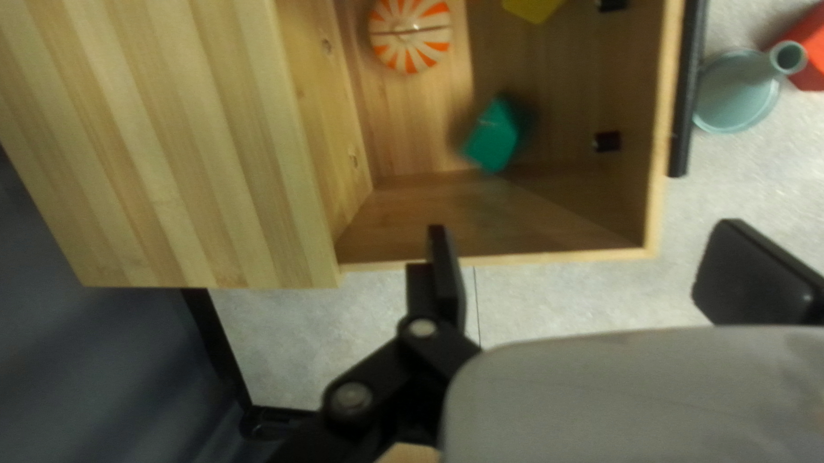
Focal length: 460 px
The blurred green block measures 3.3 cm across.
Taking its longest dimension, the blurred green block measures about 4.7 cm.
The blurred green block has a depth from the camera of 32.0 cm.
